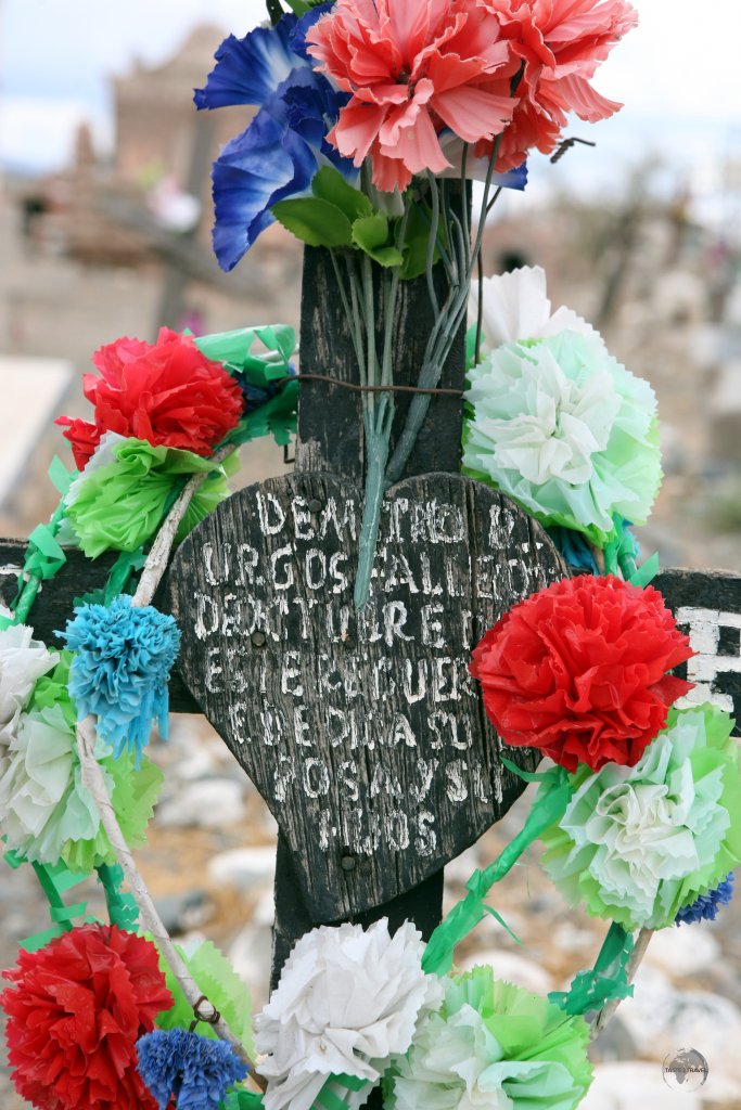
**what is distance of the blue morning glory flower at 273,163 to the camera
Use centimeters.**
87.2 cm.

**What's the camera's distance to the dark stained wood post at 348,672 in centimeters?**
91.3 cm.

